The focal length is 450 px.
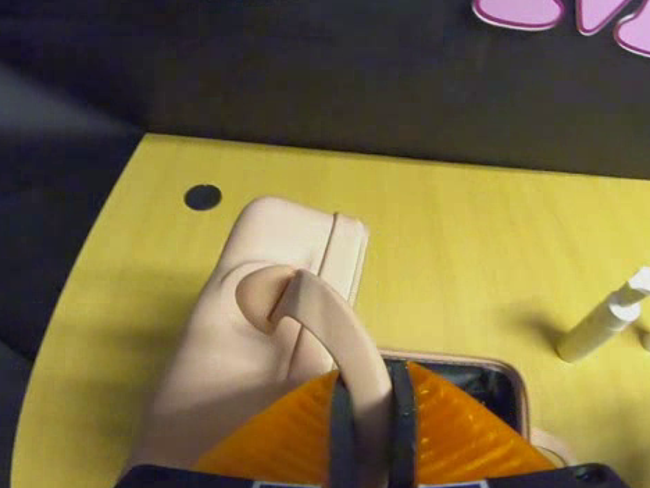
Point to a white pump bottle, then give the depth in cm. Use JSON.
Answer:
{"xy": [606, 314], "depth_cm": 41.0}

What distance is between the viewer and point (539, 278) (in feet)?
1.88

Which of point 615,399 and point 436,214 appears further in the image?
point 436,214

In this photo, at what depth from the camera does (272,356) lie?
182 mm

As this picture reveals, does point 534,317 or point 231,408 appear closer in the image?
point 231,408

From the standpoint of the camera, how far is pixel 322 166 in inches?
26.56

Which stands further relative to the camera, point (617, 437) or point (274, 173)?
point (274, 173)

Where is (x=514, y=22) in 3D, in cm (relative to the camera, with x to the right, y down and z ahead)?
(20.8, -27.4, 41.1)

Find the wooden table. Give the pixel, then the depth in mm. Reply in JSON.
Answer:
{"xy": [460, 214], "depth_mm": 635}

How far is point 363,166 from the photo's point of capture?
0.68 m

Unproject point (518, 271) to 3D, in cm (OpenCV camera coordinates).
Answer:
(26.1, 5.1, 57.7)

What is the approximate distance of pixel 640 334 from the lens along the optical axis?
1.683 ft

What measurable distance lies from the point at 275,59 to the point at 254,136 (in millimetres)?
173

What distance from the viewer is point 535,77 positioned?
0.49m

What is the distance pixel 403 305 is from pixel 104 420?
38.5 cm

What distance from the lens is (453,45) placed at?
17.99 inches

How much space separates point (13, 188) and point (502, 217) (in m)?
0.80

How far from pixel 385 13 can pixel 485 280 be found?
39.7 centimetres

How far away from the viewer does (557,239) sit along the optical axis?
61.6 centimetres
